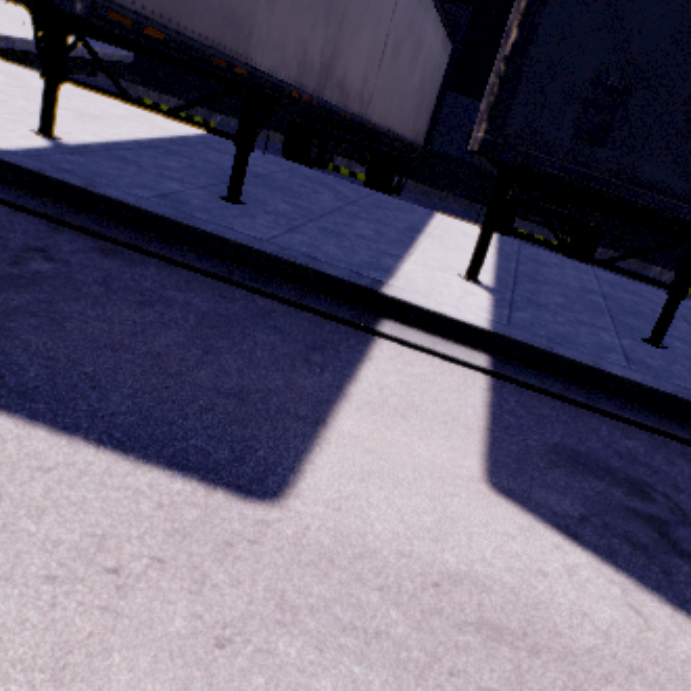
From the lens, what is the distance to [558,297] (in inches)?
318

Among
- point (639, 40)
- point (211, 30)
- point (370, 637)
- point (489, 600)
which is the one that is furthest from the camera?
point (211, 30)

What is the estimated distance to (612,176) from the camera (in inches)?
151

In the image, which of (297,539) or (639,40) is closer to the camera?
(297,539)

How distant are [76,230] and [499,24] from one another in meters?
14.9

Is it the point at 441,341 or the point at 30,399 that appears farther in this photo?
the point at 441,341

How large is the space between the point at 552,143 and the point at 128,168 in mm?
5452

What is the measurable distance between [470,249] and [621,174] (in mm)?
5413

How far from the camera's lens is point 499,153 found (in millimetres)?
3963

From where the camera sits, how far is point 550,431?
5045 mm

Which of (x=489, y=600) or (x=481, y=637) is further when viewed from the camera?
(x=489, y=600)

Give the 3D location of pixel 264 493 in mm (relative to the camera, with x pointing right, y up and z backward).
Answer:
(-403, -775, -3450)

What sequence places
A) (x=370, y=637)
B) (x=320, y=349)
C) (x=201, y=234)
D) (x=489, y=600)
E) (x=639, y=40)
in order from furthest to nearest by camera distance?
(x=201, y=234)
(x=320, y=349)
(x=639, y=40)
(x=489, y=600)
(x=370, y=637)

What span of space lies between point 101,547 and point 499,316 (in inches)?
185

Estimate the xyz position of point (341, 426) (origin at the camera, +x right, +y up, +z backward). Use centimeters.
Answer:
(-1, -54, -429)

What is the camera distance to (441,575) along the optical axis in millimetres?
3158

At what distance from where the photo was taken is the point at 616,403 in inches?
228

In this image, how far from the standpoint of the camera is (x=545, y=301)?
7707 mm

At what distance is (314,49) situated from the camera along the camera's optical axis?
8125 mm

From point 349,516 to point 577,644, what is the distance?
4.22 ft

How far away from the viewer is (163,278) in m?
5.90

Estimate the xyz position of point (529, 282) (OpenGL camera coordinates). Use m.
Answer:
(2.35, 0.77, -8.35)

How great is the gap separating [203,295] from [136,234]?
1.20 meters
